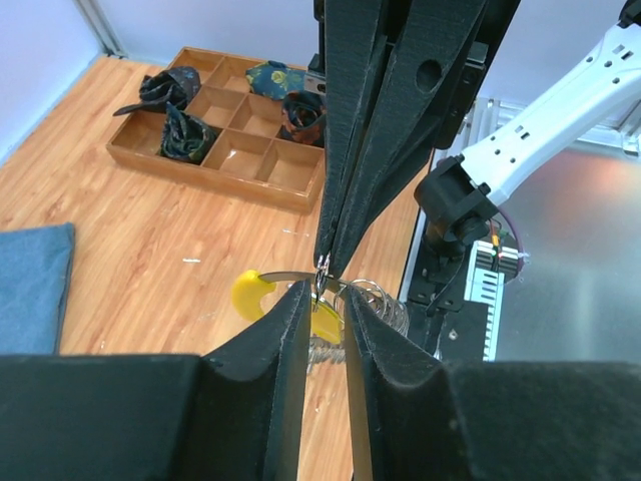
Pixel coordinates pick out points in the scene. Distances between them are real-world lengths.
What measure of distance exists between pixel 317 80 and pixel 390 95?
0.232ft

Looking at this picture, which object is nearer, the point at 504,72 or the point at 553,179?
the point at 553,179

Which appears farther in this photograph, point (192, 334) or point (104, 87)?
point (104, 87)

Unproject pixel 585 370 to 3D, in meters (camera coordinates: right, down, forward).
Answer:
(0.023, 0.011, 0.034)

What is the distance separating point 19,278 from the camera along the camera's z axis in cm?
54.3

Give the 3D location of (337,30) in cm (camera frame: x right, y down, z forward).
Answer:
(0.3, -7.0, 12.7)

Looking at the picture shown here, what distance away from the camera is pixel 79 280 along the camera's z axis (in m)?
0.559

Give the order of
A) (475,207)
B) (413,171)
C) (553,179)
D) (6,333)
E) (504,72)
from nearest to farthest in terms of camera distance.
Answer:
1. (413,171)
2. (475,207)
3. (6,333)
4. (553,179)
5. (504,72)

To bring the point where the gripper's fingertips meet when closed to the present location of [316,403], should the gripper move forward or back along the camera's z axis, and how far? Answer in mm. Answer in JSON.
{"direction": "forward", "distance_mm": 315}

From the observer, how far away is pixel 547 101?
39.1cm

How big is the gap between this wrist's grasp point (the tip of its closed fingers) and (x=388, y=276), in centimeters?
40.2

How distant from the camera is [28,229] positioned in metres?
0.574

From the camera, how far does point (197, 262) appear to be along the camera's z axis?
564 millimetres

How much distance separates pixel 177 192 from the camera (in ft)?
2.058

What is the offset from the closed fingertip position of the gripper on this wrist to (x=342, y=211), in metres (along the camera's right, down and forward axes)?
(0.007, -0.031, 0.002)

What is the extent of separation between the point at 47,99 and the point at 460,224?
801 millimetres

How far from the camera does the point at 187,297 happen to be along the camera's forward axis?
53.8 cm

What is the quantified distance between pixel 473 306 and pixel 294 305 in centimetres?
44.7

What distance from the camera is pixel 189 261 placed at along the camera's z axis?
566 mm

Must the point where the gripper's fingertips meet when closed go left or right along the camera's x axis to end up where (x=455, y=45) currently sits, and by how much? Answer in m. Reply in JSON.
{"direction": "right", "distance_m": 0.040}

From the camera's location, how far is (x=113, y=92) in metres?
0.754

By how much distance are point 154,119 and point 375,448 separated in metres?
0.718

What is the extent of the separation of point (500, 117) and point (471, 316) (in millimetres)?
380

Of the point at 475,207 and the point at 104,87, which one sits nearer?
the point at 475,207

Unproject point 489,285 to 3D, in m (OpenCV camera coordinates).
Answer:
(0.220, 0.056, 0.528)

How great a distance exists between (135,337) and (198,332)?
8.4 cm

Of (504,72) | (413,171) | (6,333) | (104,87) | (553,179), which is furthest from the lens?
(104,87)
